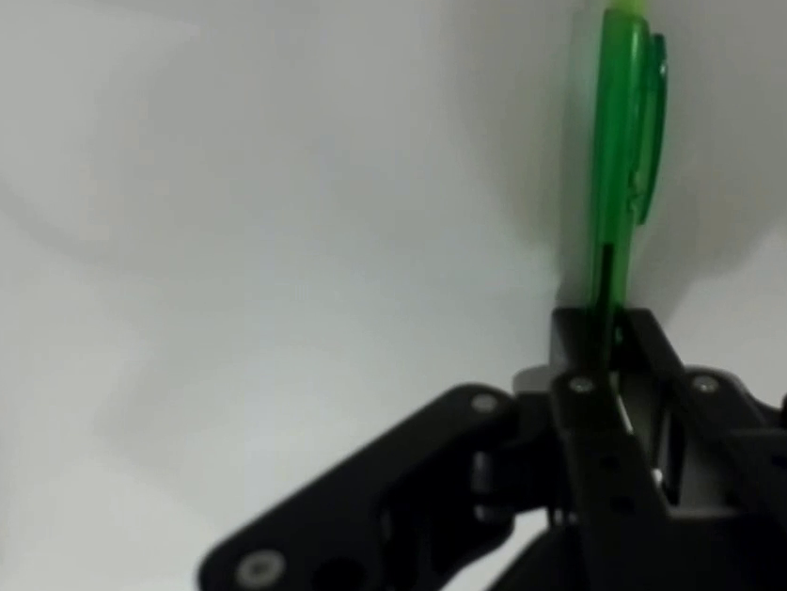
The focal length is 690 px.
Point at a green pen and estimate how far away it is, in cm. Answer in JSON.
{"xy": [631, 86], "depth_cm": 14.2}
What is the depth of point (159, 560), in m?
0.20
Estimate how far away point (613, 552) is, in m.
0.08
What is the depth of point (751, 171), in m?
0.16
